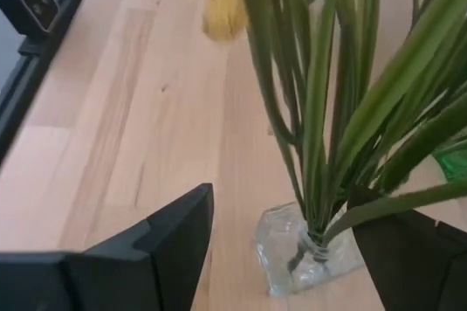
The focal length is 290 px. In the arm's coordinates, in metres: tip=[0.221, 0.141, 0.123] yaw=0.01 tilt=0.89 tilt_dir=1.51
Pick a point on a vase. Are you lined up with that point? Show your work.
Vase: pixel (301, 264)
Where the gripper would land if lowered vertically: (251, 261)
Offset right in the picture ~ 0.038 m
Offset up in the picture ~ -0.002 m
Picture right, in the arm's axes = (cos(yaw), sin(yaw)) = (cos(0.01), sin(0.01)) = (1.000, 0.010)
Picture up, in the arm's axes = (-sin(yaw), cos(yaw)) = (-0.010, 1.000)
Move = offset right * picture right + offset up * picture up = 0.038 * (1.000, 0.010) + (-0.002) * (-0.010, 1.000) = (0.038, -0.002) m
New position = tip + move = (0.221, 0.141) + (0.038, -0.002) = (0.259, 0.139) m
Distance to move = sqrt(0.038**2 + (-0.002)**2) = 0.038 m
Lined up (within 0.02 m)? 0.038 >= 0.02, so no
